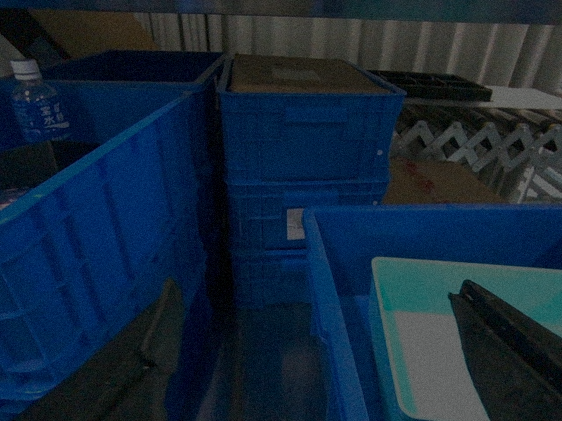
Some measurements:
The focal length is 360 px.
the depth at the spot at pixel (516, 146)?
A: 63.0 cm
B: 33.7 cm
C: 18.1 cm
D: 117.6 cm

D

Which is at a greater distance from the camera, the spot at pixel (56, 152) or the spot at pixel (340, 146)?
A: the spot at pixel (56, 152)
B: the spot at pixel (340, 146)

B

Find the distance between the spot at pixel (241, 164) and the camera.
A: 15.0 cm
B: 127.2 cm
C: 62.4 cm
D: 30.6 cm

C

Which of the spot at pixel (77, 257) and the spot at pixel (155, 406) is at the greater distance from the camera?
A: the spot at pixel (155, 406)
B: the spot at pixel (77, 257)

B

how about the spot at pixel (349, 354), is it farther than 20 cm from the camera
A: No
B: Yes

B

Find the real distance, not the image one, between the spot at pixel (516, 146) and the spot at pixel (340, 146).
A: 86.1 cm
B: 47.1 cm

A

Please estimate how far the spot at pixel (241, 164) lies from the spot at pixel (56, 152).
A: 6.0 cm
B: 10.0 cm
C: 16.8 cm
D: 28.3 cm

D

